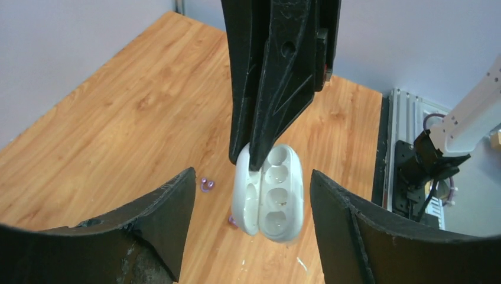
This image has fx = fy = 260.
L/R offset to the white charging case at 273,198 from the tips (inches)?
Right 0.5in
